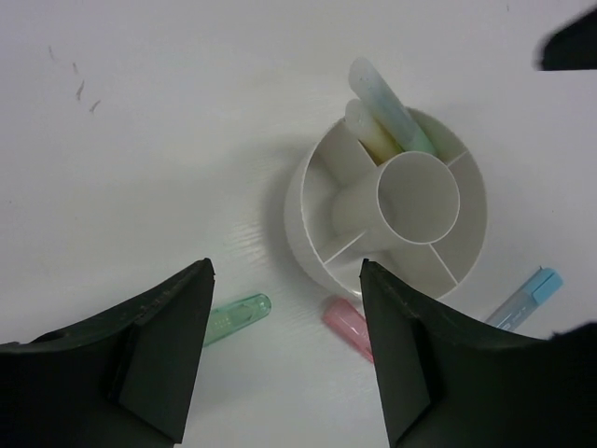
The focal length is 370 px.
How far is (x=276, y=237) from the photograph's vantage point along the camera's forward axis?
33.2 centimetres

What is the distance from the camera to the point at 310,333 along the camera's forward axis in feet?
1.08

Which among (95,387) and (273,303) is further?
(273,303)

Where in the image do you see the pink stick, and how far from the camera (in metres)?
[347,325], 0.328 metres

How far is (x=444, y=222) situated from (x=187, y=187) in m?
0.21

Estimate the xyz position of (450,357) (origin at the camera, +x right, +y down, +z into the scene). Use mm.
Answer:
(25, 23, 63)

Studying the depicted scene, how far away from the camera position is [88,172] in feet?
0.99

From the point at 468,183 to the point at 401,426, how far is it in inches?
9.26

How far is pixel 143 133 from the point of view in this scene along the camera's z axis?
0.32 meters

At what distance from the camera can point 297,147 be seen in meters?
0.35

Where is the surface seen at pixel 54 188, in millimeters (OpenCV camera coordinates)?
(-201, -30, 294)

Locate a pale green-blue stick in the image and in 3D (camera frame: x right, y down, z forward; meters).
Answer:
(396, 105), at (0.066, -0.083, 0.252)

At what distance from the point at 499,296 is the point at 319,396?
8.40 inches

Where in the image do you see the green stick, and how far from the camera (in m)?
(234, 318), 0.305 m

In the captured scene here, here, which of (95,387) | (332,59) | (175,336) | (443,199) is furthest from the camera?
(332,59)

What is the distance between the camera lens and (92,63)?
312 millimetres

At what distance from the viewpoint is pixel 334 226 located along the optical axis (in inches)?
12.45

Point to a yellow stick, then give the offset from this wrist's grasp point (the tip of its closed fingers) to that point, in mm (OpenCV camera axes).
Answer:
(370,133), offset (56, -83, 110)

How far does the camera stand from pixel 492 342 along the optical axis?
2.63 inches

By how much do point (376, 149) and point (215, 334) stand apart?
0.636 feet

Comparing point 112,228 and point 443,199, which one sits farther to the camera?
point 112,228
